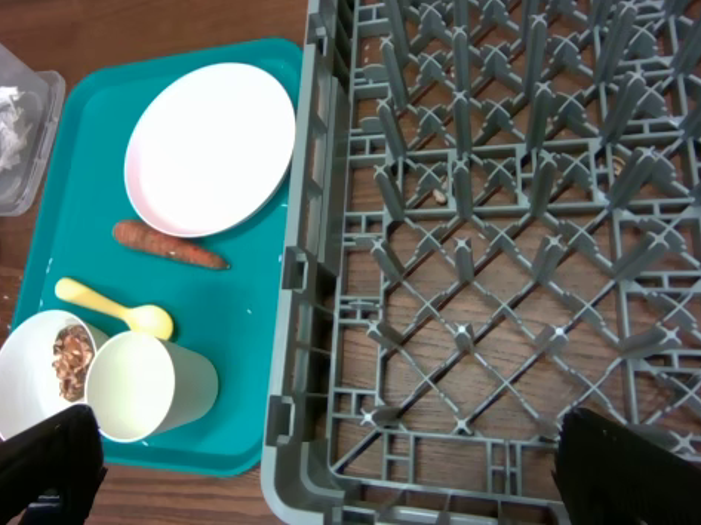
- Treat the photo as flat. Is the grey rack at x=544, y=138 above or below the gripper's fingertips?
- Above
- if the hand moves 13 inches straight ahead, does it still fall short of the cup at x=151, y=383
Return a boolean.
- False
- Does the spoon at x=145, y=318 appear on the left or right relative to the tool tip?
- Left
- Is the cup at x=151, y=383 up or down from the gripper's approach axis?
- Down
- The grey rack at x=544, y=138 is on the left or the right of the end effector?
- Right
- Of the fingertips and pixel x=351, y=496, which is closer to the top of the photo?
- The fingertips
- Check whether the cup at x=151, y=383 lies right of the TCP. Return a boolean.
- False
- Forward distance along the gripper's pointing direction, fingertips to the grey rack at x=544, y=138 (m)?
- 0.288 metres
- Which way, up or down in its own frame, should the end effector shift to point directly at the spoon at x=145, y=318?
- Down
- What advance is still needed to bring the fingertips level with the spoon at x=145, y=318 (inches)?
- 11.9 inches
